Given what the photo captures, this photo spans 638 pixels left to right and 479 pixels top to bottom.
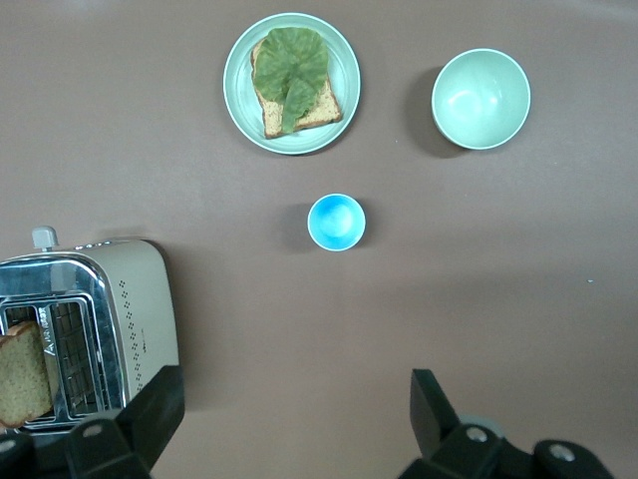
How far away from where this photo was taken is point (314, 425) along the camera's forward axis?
636mm

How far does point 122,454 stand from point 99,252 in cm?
44.8

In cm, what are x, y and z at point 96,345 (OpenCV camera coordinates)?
(-26.3, 11.9, 44.7)

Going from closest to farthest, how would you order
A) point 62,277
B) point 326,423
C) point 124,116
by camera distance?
point 62,277 < point 124,116 < point 326,423

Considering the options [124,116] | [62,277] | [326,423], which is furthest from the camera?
[326,423]

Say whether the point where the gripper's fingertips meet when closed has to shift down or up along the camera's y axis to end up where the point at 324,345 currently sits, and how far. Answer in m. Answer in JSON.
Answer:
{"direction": "down", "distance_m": 0.102}

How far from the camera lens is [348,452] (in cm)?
64.0

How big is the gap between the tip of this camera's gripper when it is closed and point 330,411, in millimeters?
516

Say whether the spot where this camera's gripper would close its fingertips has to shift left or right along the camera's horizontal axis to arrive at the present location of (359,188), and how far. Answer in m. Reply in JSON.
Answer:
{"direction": "right", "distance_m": 0.068}

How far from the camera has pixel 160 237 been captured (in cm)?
60.8

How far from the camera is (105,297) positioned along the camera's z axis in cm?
43.7

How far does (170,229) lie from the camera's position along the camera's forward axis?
0.61m

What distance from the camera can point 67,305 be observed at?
46.0 cm

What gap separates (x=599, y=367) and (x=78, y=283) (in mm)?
763

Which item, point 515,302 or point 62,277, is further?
point 515,302

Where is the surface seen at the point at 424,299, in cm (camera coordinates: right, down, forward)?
(16.2, 8.9, 61.2)

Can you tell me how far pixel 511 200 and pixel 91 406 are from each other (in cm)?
64.9

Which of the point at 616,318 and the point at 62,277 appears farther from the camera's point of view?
the point at 616,318

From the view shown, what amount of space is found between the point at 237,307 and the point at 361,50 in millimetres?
439

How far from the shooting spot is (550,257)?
1.973 feet

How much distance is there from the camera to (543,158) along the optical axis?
0.59 meters

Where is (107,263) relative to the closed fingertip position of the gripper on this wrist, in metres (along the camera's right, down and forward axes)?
(-0.246, -0.038, 0.294)

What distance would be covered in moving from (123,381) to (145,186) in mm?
296

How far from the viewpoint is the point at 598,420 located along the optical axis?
628 mm

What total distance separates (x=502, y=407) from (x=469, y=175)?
382 mm

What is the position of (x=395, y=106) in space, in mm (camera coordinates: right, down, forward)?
(111, -208, 583)
